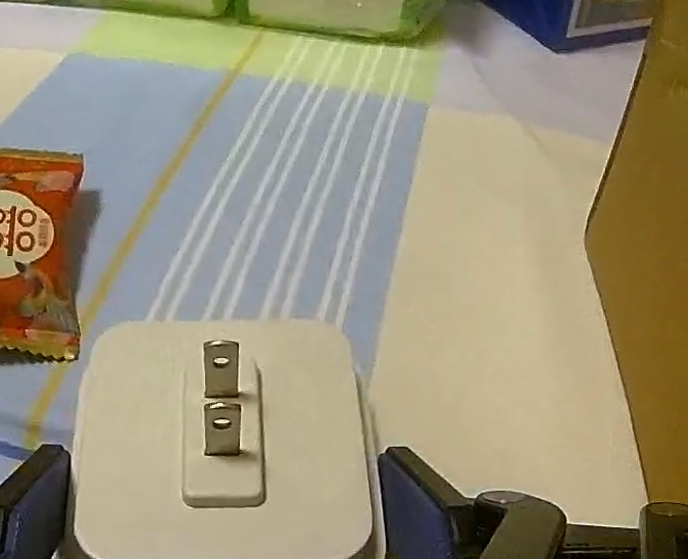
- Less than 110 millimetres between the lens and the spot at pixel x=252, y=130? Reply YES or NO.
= NO.
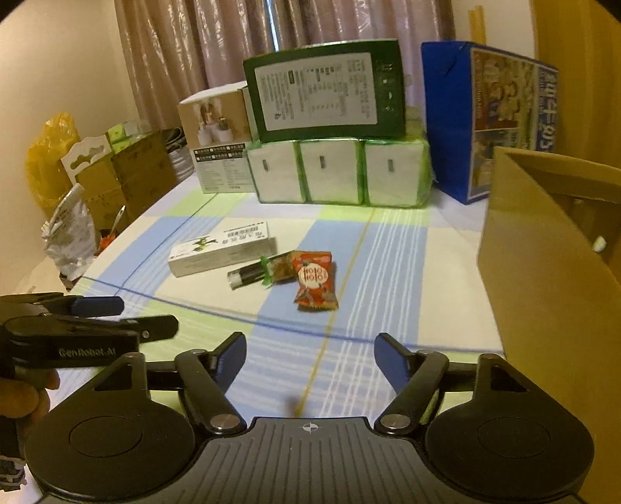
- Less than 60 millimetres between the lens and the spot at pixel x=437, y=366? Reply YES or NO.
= NO.
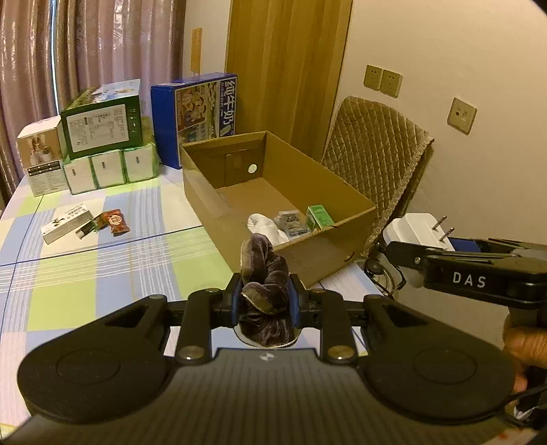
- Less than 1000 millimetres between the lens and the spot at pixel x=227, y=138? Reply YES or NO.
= YES.
